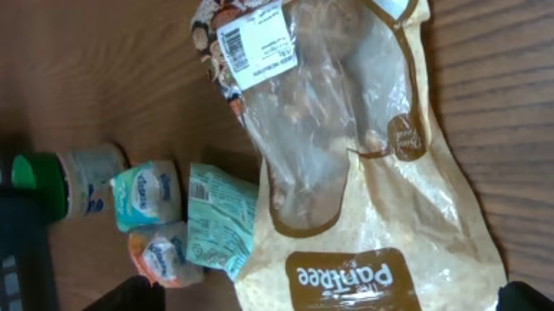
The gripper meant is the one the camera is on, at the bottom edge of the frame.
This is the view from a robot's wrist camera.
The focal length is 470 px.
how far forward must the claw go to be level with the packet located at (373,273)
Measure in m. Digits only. 0.107
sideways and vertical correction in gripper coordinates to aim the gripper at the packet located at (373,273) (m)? 0.016 to the right, 0.086 down
